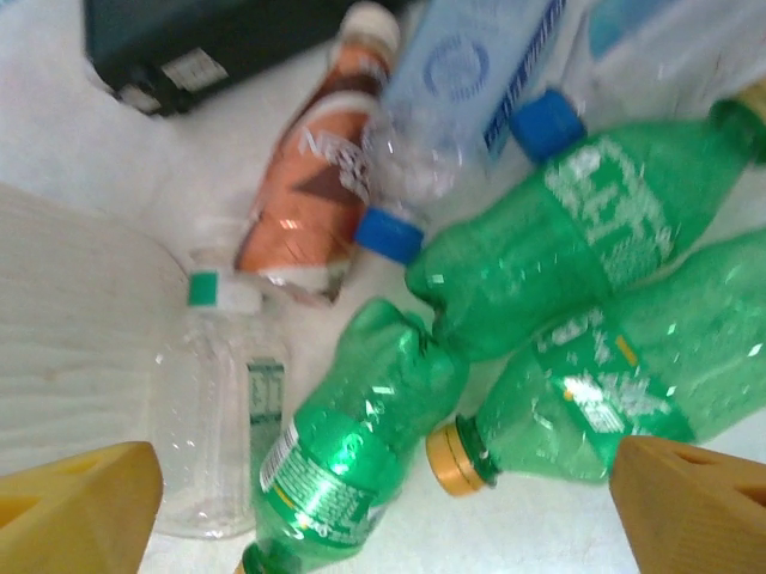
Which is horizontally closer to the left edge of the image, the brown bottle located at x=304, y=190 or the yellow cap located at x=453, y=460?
The brown bottle.

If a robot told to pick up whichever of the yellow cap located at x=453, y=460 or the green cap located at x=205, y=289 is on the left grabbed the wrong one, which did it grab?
The yellow cap.

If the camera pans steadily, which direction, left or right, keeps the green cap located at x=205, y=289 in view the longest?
Left.

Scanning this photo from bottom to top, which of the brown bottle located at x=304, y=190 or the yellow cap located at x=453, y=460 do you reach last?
The brown bottle.

